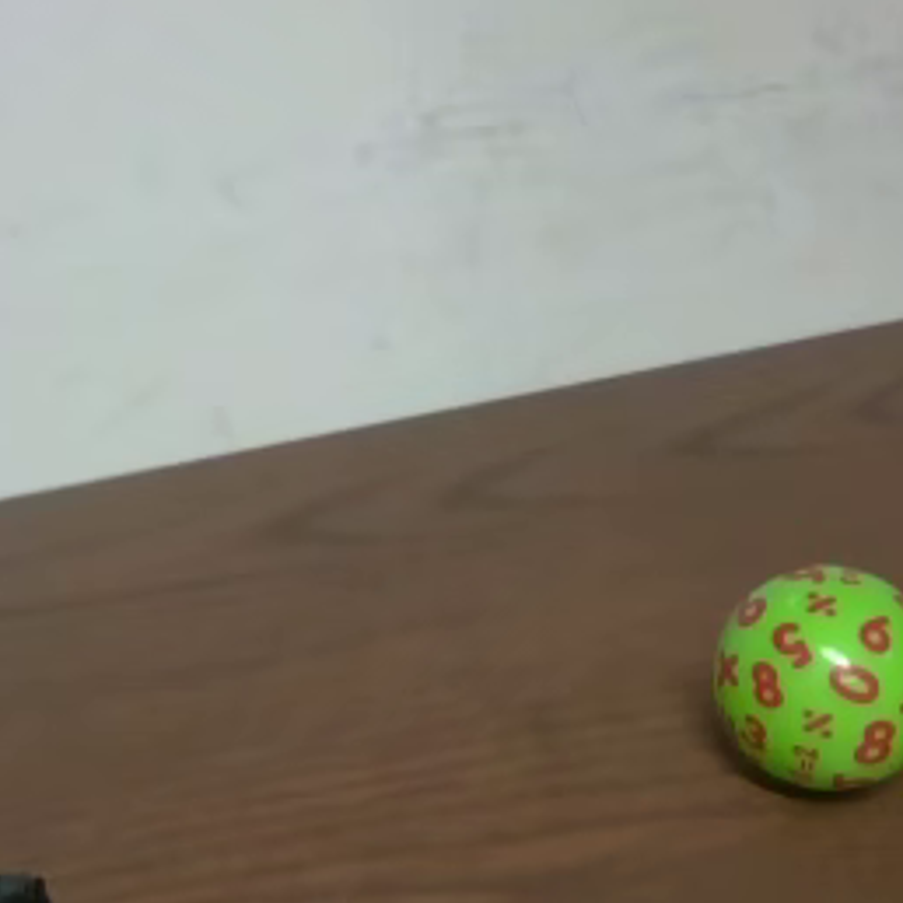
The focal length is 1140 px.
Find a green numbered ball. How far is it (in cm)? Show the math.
Pixel: (831, 666)
Edge pixels: (829, 568), (829, 789)
Apparent size = 789 − 568 = 221 px
Real size ≈ 6.3 cm
Depth = focal length × real size / apparent size = 1140 × 6.3 / 221 = 32.5 cm
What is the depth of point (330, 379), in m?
0.597
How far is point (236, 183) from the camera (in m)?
0.542
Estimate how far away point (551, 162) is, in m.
0.566
